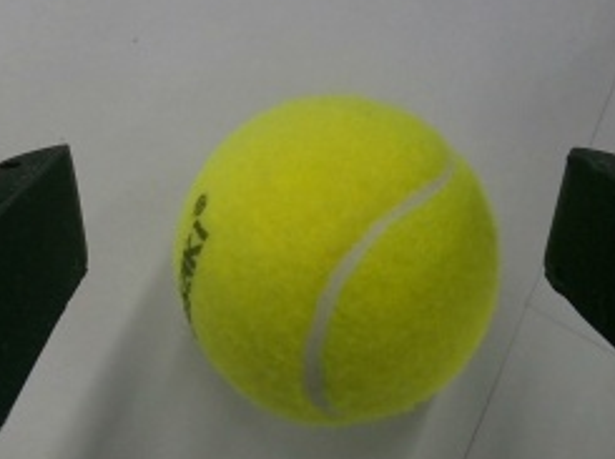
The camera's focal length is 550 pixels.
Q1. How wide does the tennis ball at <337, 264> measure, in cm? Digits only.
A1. 5.9

